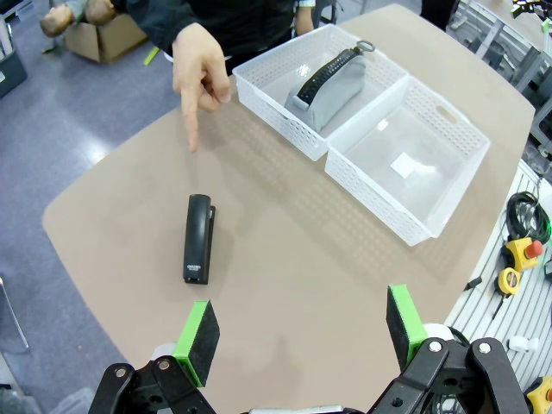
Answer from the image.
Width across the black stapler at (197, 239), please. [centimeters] 3.6 centimeters
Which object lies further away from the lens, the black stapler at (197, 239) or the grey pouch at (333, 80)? The grey pouch
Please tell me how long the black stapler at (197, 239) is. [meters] 0.118 meters
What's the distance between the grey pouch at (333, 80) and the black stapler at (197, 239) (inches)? 14.3 inches
